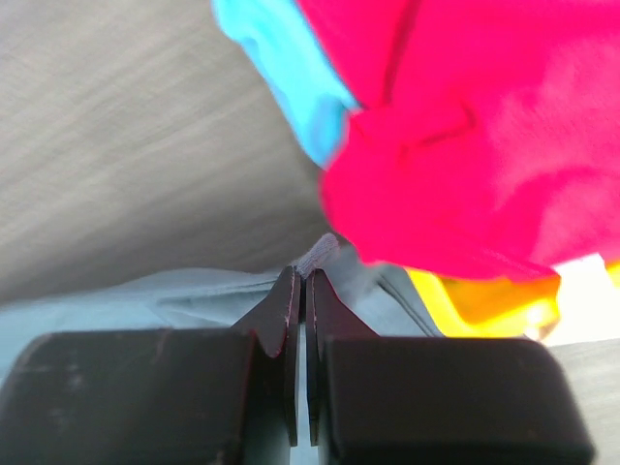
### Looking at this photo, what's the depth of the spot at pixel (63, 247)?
Somewhere near 28.9 cm.

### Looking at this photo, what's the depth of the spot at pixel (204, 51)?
Somewhere near 24.0 cm.

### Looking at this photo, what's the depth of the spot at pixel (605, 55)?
Somewhere near 12.2 cm.

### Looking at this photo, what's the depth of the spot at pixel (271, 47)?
Somewhere near 14.7 cm.

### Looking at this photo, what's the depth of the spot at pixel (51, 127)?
Somewhere near 27.0 cm.

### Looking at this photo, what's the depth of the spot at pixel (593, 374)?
Somewhere near 23.6 cm.

